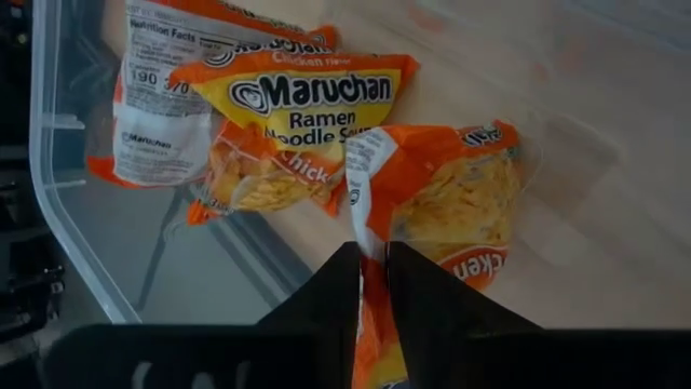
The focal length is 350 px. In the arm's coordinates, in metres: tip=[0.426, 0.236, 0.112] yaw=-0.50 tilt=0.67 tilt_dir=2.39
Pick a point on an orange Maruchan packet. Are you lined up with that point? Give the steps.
Orange Maruchan packet: pixel (443, 200)
Where the gripper would land if lowered vertically: (485, 203)
Error right in the image: about 0.010 m (as if seen from straight overhead; perspective puts the point's pixel left of the landing spot)
Error up in the image: about 0.016 m
Image right, in the arm's axes = (cos(yaw), sin(yaw)) = (cos(-0.50), sin(-0.50)) = (0.878, -0.479)
Image up, in the arm's axes = (-sin(yaw), cos(yaw)) = (0.479, 0.878)
Move = error right * image right + error up * image up = 0.010 * (0.878, -0.479) + 0.016 * (0.479, 0.878) = (0.016, 0.009) m
Goal = tip + move = (0.426, 0.236) + (0.016, 0.009) = (0.442, 0.245) m
Length of the move = sqrt(0.016^2 + 0.009^2) = 0.018 m
Lined up (within 0.02 m)? 0.018 < 0.02, so yes
